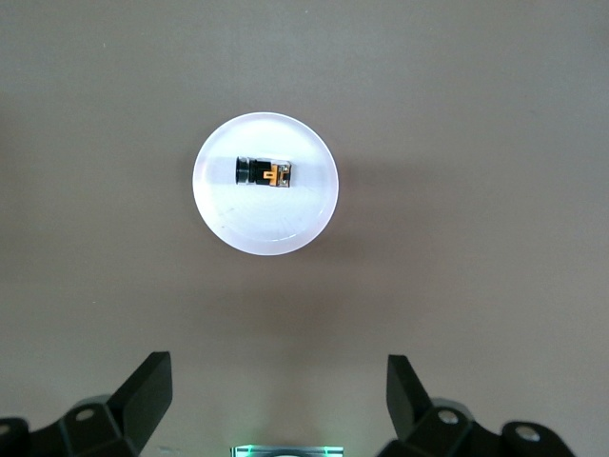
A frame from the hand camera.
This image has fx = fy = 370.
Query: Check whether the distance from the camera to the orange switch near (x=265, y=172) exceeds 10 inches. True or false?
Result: true
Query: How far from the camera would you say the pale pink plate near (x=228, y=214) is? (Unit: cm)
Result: 49.7 centimetres
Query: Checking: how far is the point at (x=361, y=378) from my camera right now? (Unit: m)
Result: 0.583 metres
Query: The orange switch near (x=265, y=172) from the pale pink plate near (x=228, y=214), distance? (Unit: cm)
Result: 9.1 centimetres
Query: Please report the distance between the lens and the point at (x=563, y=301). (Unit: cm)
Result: 54.6 centimetres
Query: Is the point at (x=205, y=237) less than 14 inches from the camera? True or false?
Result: false
